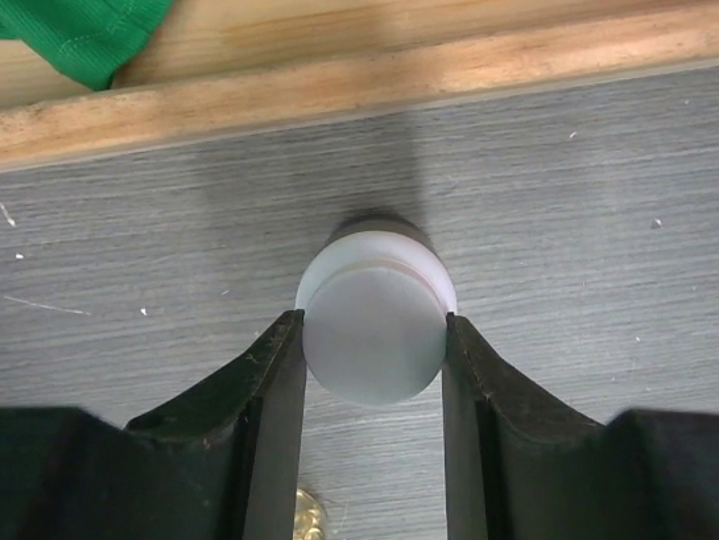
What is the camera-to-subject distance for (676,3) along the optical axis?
0.193 meters

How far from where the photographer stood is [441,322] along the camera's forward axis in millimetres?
133

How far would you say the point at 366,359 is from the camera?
135mm

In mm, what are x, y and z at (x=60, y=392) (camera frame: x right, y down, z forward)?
(-133, 55, 234)

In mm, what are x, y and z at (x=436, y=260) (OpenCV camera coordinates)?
(23, -3, 153)

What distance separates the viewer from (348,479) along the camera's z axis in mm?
243

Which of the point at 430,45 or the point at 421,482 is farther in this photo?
the point at 421,482

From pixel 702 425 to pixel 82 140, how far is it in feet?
0.566

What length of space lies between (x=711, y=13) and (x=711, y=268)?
11.5 cm

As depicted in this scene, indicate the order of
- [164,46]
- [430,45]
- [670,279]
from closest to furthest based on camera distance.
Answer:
[430,45] → [164,46] → [670,279]

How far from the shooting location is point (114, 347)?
229 mm

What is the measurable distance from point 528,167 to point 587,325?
0.076 meters

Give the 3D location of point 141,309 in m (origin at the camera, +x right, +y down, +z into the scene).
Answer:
(-0.093, 0.017, 0.225)

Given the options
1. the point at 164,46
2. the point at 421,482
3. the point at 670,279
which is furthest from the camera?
the point at 421,482

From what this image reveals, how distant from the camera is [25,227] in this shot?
21.7cm

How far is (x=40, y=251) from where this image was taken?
219mm

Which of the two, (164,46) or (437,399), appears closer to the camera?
(164,46)

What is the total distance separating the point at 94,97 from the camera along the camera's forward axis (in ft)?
0.514

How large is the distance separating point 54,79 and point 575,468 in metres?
0.223

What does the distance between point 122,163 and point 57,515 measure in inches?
7.91

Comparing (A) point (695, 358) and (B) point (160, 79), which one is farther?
(A) point (695, 358)

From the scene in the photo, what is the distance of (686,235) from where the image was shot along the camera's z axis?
0.709 feet
